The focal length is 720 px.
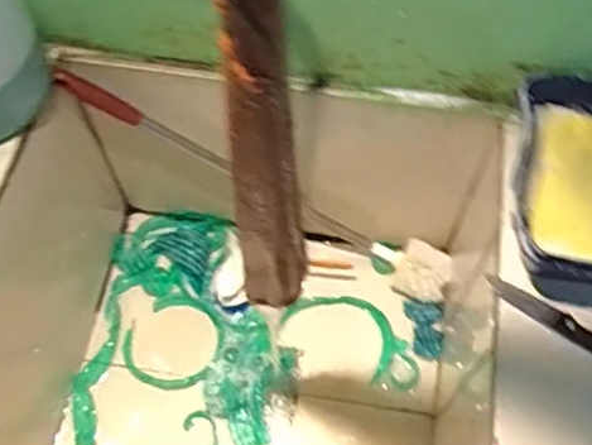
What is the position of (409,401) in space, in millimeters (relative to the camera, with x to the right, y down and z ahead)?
(157, 246, 1006)

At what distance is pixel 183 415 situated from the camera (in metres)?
0.997

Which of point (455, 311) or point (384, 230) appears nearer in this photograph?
point (455, 311)

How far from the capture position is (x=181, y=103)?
867 millimetres

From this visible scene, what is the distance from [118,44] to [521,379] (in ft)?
1.797

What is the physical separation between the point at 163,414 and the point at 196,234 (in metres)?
0.261

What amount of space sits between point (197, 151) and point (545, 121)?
455 mm

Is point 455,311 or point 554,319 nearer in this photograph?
point 554,319

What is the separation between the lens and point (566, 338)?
0.646m

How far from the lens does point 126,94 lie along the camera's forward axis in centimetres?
86.0

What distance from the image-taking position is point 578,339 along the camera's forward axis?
2.111 ft

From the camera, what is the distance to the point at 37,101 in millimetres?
754

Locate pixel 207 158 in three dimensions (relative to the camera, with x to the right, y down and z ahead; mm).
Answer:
(-116, -85, 952)

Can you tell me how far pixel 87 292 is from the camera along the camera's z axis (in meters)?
1.083

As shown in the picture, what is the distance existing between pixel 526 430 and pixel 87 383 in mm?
634

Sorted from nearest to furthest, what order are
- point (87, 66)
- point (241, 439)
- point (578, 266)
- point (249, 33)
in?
point (249, 33)
point (578, 266)
point (87, 66)
point (241, 439)

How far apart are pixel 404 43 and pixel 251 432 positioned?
56.6 cm

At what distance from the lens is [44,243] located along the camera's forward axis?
3.376 feet

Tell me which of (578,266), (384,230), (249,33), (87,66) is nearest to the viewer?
(249,33)

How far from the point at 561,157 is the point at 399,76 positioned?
185mm

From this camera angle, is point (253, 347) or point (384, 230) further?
point (384, 230)

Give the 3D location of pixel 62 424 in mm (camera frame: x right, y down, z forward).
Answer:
(-307, 264, 987)

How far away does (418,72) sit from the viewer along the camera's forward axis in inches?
28.85
